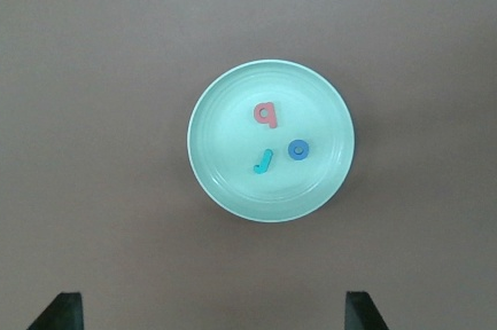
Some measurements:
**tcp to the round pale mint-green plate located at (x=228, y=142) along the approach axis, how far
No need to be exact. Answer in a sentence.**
For the fingertips to be even with the round pale mint-green plate located at (x=228, y=142), the arm must advance 39 centimeters.

